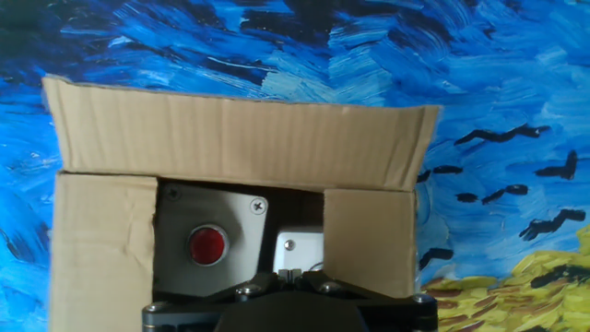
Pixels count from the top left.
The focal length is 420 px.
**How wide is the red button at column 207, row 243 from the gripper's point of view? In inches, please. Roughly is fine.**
~1 inch

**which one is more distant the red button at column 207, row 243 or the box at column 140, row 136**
the red button

